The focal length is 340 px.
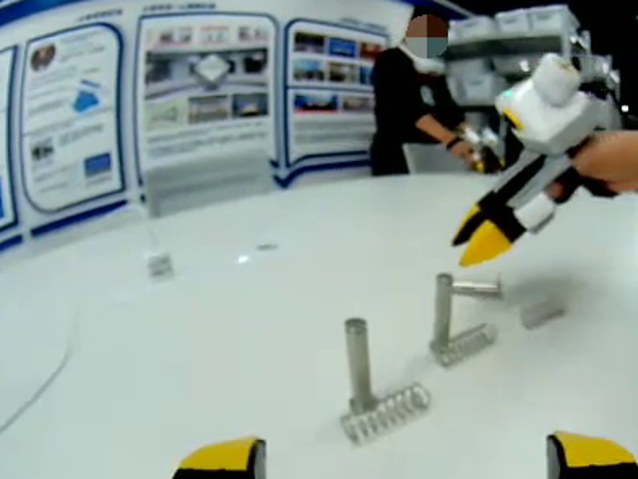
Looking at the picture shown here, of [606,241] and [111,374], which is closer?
[111,374]

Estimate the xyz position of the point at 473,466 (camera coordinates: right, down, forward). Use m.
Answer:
(0.071, 0.112, 0.129)

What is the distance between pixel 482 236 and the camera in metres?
0.27

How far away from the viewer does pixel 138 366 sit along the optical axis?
24.8cm

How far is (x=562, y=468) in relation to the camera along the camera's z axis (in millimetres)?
62

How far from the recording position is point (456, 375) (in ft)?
0.66

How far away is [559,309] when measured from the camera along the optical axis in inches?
10.15

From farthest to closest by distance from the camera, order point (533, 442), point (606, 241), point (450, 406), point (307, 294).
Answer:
point (606, 241) > point (307, 294) > point (450, 406) > point (533, 442)

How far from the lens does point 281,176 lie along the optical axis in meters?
2.37

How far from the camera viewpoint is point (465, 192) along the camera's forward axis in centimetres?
91.3

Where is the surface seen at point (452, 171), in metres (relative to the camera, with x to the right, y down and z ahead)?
(0.598, -0.327, 1.483)

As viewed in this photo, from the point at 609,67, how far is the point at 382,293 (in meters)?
3.61

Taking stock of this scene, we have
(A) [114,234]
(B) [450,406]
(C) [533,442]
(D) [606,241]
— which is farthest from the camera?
(A) [114,234]

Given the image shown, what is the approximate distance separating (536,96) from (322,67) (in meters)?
2.41

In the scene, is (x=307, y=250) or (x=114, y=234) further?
(x=114, y=234)

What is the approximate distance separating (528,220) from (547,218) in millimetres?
18

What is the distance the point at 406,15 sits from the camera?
2.58 meters

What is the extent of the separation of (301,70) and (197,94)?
75.5 centimetres

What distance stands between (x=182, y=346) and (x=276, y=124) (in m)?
2.19

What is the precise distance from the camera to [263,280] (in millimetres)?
397

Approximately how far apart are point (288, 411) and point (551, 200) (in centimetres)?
25.4

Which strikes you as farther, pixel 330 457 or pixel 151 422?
pixel 151 422

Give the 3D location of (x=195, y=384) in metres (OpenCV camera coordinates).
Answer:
(-0.094, 0.099, 0.223)
